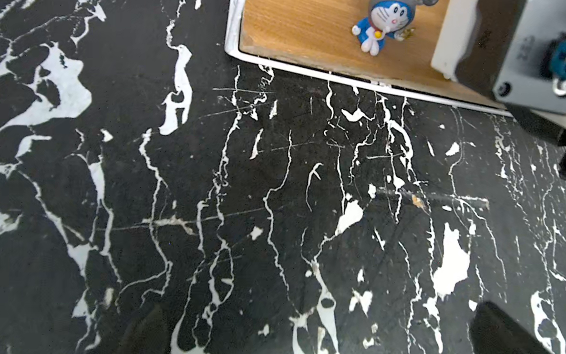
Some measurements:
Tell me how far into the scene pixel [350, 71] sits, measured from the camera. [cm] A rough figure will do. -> approx. 20 centimetres
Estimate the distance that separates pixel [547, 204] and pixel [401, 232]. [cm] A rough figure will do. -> approx. 14 centimetres
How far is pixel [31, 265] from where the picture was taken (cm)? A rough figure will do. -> approx. 15 centimetres
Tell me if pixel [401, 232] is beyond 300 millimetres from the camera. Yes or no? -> no
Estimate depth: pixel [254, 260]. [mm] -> approx. 169 millimetres
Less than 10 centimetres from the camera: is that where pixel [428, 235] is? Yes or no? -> no
